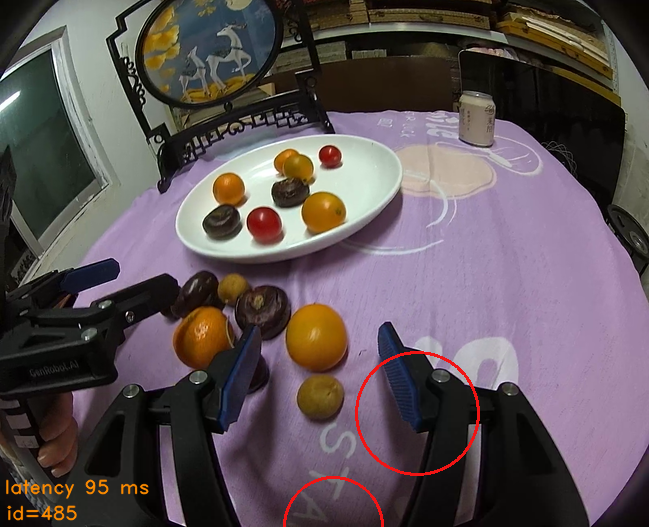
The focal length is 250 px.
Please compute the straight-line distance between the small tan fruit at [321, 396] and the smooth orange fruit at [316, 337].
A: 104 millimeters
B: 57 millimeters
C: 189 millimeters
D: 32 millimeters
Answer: D
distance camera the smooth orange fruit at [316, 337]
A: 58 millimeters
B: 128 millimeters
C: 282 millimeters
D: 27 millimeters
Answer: B
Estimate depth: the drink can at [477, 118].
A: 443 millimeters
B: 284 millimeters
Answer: B
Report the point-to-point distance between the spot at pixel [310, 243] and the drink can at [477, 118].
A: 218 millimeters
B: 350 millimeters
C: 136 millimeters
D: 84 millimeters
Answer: B
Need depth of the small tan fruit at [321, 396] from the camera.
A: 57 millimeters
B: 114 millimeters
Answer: B
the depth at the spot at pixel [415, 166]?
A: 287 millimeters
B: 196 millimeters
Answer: A
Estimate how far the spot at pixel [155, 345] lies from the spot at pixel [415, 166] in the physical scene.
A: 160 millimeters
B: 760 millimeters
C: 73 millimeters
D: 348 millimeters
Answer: D
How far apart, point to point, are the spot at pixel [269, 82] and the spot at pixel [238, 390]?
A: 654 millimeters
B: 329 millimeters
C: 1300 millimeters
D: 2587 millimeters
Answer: C
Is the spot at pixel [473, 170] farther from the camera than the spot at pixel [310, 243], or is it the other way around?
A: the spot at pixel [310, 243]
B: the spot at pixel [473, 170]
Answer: B
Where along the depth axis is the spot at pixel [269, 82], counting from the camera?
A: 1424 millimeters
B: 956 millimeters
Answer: B
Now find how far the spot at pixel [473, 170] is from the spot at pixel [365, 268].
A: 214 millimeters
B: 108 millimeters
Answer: A
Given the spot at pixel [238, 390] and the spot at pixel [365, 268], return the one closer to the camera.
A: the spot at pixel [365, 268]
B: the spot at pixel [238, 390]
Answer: B
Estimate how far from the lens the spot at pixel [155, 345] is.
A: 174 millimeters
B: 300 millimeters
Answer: A
